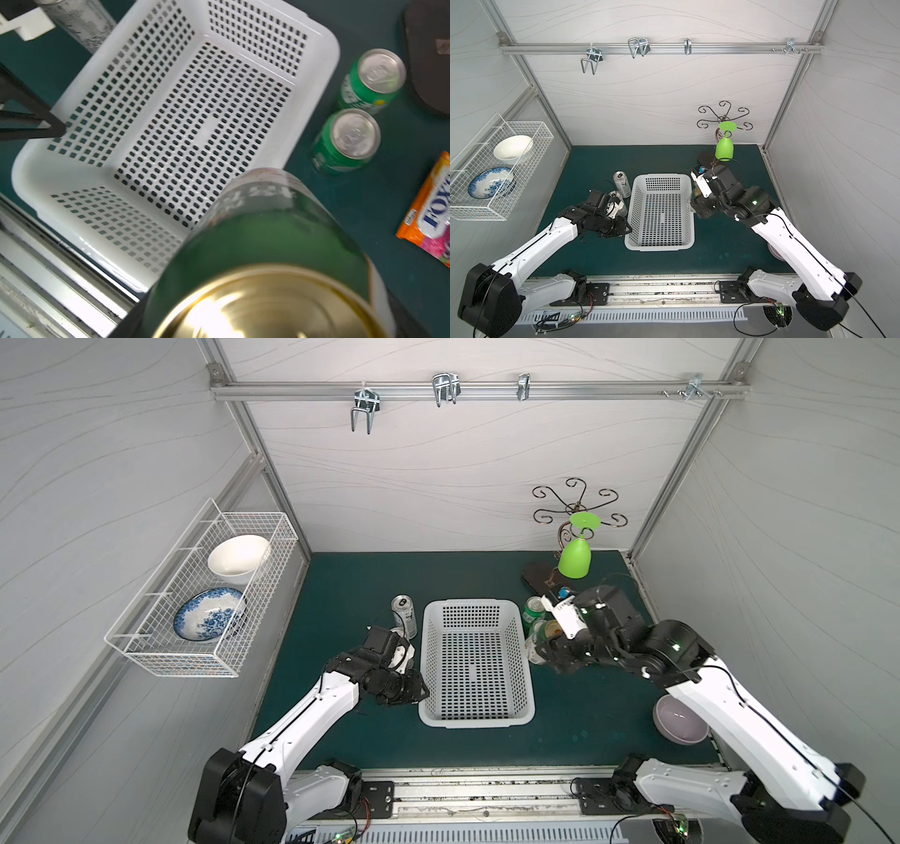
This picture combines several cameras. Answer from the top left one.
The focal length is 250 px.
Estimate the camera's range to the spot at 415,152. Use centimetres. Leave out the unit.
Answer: 35.4
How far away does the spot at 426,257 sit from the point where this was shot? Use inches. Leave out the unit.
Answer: 13.0
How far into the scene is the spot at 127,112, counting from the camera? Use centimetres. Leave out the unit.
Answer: 39.1
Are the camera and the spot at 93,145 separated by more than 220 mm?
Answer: yes
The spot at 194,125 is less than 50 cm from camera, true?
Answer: yes
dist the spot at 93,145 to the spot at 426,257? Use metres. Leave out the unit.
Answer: 0.504
